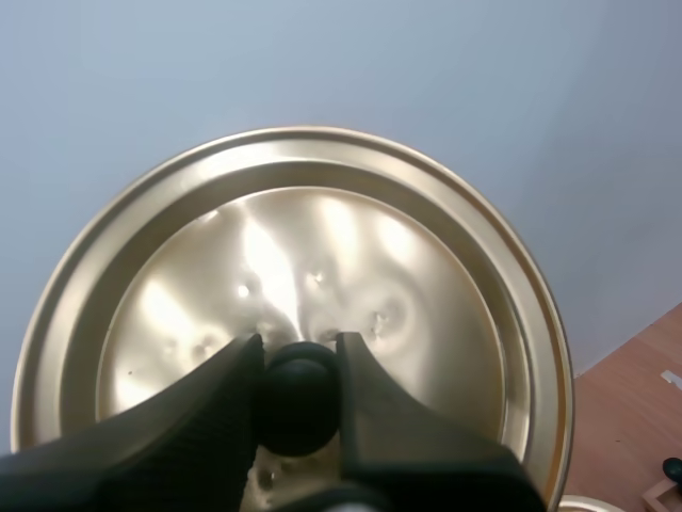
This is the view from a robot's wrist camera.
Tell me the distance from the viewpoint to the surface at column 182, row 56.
29.6 cm

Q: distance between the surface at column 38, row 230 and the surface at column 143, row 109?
12.4 cm

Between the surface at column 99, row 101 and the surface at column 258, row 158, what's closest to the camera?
The surface at column 258, row 158

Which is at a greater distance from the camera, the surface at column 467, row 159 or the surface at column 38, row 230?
The surface at column 467, row 159

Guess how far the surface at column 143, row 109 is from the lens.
30.2 cm

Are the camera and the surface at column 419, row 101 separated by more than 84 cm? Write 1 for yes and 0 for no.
0

